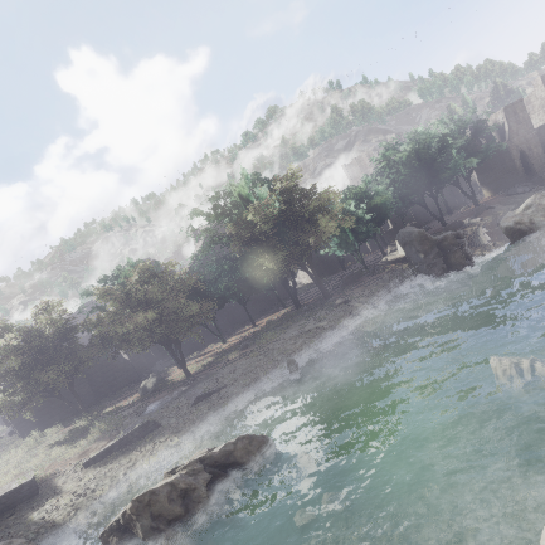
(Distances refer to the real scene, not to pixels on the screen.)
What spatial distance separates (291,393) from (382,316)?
9264 millimetres

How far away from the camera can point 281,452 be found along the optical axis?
14.4 m

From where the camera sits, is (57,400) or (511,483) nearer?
(511,483)

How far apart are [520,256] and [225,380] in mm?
19916

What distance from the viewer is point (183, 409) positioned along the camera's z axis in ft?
73.5

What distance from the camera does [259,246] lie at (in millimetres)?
35350

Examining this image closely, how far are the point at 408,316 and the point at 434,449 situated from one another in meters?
14.1

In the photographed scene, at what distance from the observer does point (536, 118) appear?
57.5m

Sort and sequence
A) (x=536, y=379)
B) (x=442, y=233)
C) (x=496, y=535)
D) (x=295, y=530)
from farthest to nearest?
(x=442, y=233) > (x=536, y=379) > (x=295, y=530) > (x=496, y=535)

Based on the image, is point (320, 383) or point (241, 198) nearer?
point (320, 383)

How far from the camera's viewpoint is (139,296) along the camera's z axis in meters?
24.9

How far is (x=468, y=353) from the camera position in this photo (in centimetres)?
1690

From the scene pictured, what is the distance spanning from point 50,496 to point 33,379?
31.1ft

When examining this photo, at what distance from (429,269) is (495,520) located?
2742 centimetres

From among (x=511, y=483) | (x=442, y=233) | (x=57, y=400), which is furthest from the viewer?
(x=442, y=233)

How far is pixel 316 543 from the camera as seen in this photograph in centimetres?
981

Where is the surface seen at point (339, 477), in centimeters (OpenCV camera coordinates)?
(216, 663, 1231)

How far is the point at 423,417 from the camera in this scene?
1357 centimetres

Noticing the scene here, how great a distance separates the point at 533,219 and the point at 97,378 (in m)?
37.9

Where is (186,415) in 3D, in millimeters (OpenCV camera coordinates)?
(-4581, 7856, 21491)

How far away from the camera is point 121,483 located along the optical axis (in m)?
17.4

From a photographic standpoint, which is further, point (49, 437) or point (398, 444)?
point (49, 437)

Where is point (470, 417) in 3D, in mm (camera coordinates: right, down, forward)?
(6413, 4722, 12317)
